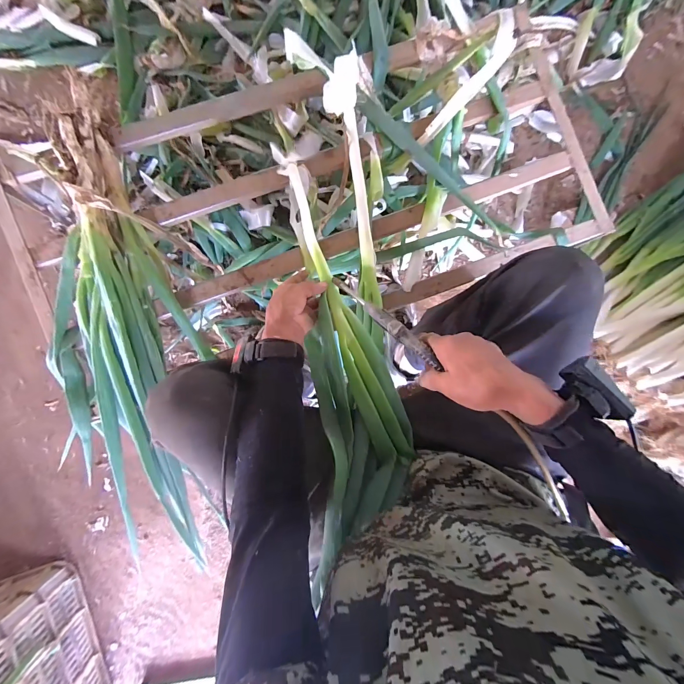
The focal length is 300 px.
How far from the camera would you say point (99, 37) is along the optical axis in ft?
2.86

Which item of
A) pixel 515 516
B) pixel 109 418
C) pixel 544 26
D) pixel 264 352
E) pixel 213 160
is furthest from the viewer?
pixel 544 26

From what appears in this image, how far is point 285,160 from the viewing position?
627mm

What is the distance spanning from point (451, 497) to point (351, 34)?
4.006ft

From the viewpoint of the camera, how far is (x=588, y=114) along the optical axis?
38.07 inches

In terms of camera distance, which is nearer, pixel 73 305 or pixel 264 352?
pixel 264 352

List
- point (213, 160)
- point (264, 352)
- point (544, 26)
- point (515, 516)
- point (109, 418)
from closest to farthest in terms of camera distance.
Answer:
point (515, 516) → point (264, 352) → point (109, 418) → point (213, 160) → point (544, 26)

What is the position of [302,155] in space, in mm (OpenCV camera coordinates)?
(-82, -386, 628)

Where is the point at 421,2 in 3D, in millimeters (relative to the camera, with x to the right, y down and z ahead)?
(227, -974, 868)

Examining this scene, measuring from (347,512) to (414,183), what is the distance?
2.824 ft

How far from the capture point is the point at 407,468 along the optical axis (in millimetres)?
454

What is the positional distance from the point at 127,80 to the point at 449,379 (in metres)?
1.20

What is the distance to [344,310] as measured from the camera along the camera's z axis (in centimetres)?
50.3

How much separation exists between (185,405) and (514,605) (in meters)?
0.38

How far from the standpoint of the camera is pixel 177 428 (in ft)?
1.24

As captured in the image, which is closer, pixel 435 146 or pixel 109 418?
pixel 109 418

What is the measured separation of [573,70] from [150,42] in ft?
4.28

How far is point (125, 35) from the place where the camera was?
2.824 ft

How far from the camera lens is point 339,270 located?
2.819 feet

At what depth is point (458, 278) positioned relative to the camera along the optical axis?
661 millimetres

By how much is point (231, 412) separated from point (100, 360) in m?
0.36

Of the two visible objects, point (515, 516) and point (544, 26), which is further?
point (544, 26)

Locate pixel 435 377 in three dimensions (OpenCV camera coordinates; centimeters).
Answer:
(11.8, 4.5, 37.9)
